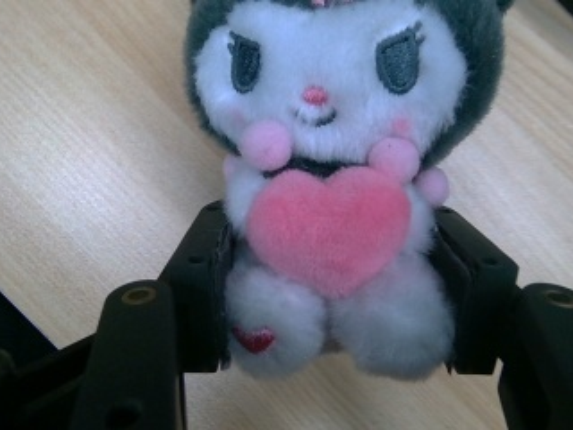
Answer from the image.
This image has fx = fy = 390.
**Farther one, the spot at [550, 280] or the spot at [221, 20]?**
The spot at [550, 280]

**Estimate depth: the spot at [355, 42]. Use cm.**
6.6 centimetres

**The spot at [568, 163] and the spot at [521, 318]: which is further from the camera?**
The spot at [568, 163]

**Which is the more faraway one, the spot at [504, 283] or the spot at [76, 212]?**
The spot at [76, 212]

